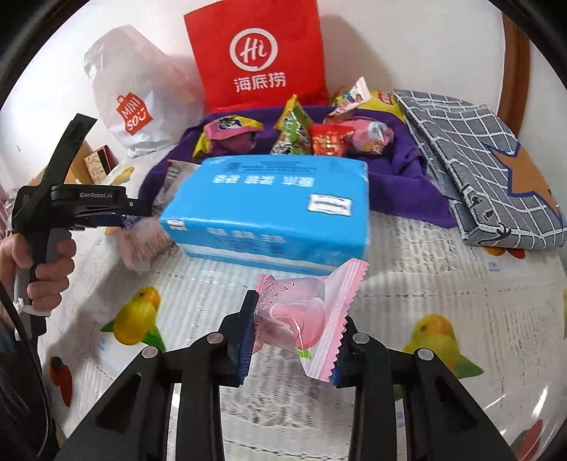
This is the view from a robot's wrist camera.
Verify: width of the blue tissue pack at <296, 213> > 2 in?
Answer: Yes.
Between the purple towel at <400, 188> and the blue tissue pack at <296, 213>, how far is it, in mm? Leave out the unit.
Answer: 113
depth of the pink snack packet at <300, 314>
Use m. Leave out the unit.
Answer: 0.093
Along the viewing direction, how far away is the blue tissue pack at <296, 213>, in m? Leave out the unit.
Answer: 0.131
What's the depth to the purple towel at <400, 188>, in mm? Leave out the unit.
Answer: 177
